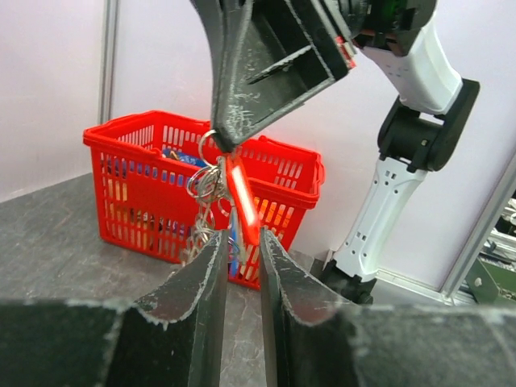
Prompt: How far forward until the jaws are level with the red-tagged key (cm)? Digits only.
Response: 3.1

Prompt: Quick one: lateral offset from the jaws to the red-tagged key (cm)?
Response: 0.4 to the left

